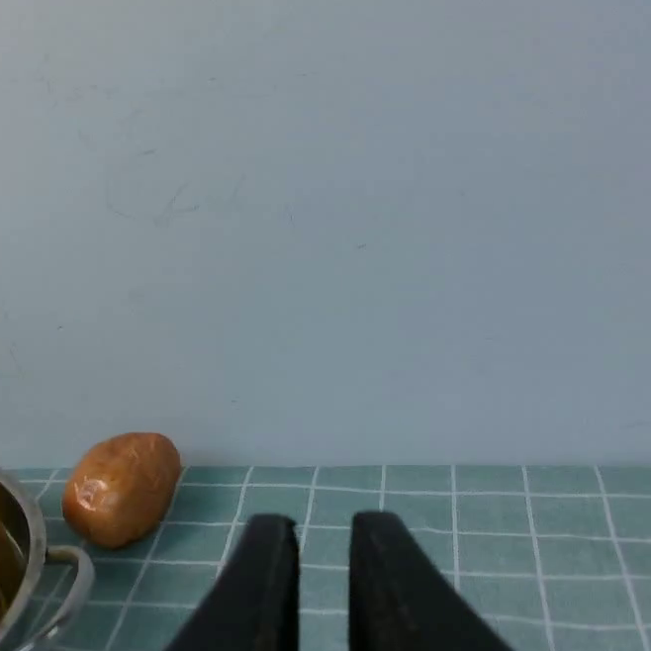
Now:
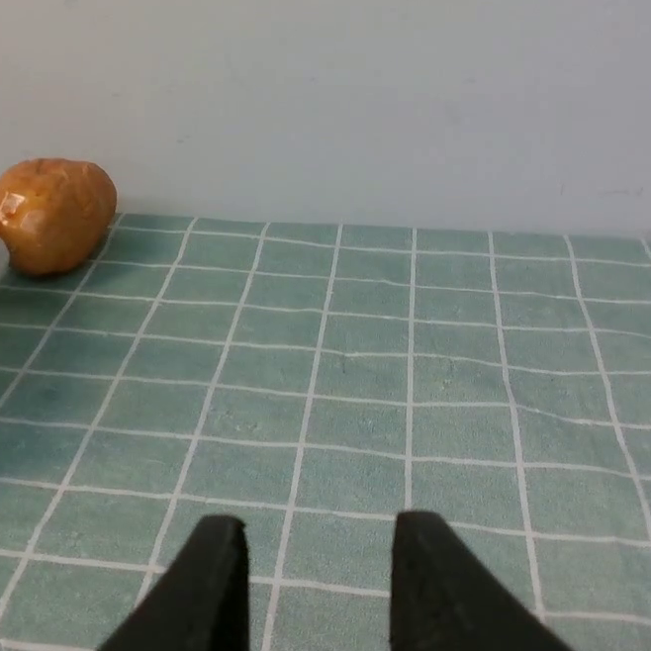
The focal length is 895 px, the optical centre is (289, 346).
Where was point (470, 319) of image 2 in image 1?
[512, 569]
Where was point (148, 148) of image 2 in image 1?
[205, 410]
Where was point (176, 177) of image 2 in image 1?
[231, 432]
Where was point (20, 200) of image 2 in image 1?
[97, 486]
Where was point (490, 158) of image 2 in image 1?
[515, 403]
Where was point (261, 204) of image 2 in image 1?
[310, 451]
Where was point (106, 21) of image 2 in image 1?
[164, 311]
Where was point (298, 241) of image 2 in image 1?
[346, 487]
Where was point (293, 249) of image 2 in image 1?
[342, 497]
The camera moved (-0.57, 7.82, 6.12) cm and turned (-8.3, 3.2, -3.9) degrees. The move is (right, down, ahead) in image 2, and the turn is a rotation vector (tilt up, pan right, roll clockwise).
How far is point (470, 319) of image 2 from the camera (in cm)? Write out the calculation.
Same point in image 1: (512, 569)
Lens distortion: small
With the camera's turn undone = (512, 569) rotated by (8.3, -3.2, 3.9) degrees = (444, 446)
Shift in y = 446 - 319 = 127 px
Pixels from centre = 446 - 346 = 100 px
Depth = (focal length · move down - pixels from centre · move ahead) / shift = (895 · 7.82 - 100 · 6.12) / 127 = (6998.9 - 612) / 127 = 6386.9 / 127 = 50.3 cm
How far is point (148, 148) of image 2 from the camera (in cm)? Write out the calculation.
Same point in image 1: (205, 410)
Lens distortion: small
With the camera's turn undone = (205, 410) rotated by (8.3, -3.2, 3.9) degrees = (154, 273)
Shift in y = 273 - 148 = 125 px
Pixels from centre = 273 - 346 = -73 px
Depth = (focal length · move down - pixels from centre · move ahead) / shift = (895 · 7.82 - (-73) · 6.12) / 125 = (6998.9 - (-446.76)) / 125 = 7445.66 / 125 = 59.6 cm
